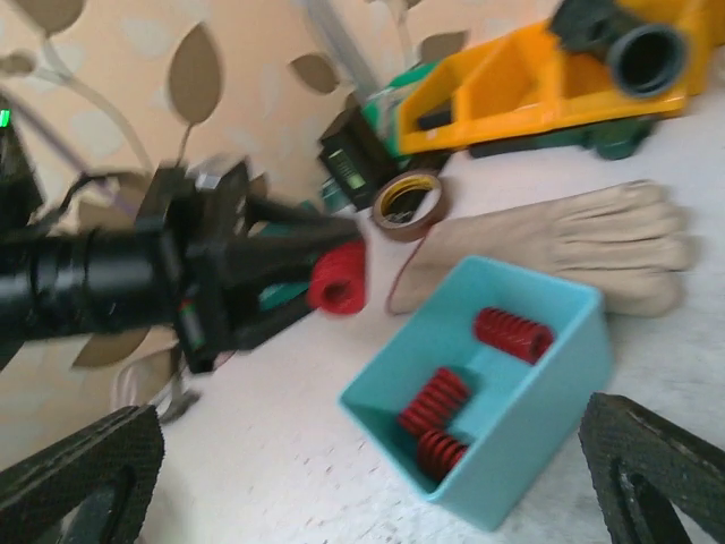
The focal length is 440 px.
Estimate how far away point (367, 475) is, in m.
0.33
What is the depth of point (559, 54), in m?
0.45
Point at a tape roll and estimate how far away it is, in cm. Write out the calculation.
Location: (414, 203)
Opposite edges: (382, 231), (439, 179)
Size in pixels = √((439 - 382)² + (231 - 179)²) = 77 px
Physical size ≈ 9.2 cm
Distance = focal length × physical size / size in pixels = 440 × 9.2 / 77 = 52.6 cm
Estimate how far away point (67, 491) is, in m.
0.07
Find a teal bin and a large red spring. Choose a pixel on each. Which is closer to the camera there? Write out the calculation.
Teal bin: at (525, 408), depth ≈ 23.1 cm
Large red spring: at (525, 339), depth ≈ 29.9 cm
Comparison: 23.1 < 29.9
Closer to the camera: teal bin
